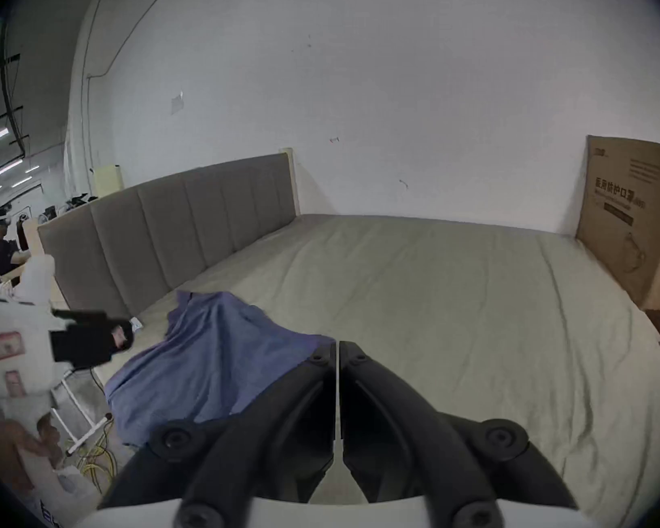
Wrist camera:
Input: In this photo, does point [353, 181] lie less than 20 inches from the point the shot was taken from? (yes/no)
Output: No
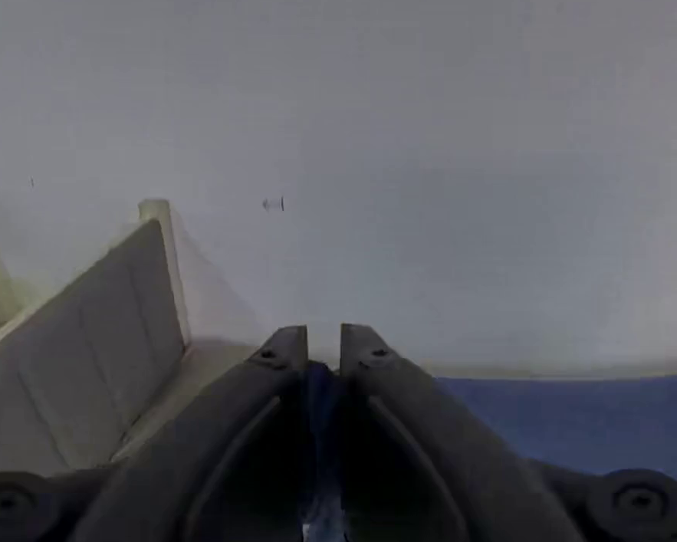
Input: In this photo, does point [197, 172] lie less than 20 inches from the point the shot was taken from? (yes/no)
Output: No
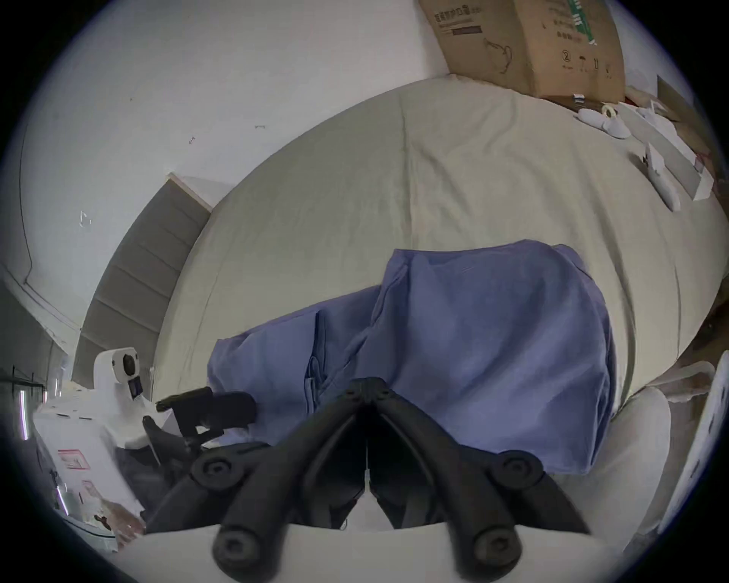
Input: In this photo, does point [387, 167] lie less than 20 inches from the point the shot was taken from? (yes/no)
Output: Yes
